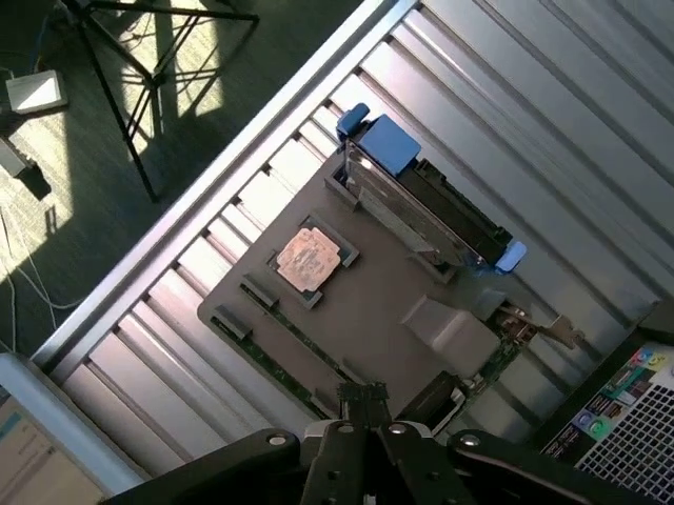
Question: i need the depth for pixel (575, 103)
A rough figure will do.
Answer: 0.36 metres

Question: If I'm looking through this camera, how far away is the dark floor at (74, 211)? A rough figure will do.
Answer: 1.21 metres

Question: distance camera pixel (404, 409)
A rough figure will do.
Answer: 0.33 metres

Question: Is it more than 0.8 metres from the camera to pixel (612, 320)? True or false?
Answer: False

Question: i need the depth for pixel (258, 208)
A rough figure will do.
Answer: 0.37 metres

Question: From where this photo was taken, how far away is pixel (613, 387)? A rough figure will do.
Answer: 0.33 metres

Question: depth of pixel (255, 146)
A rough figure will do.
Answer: 0.37 metres

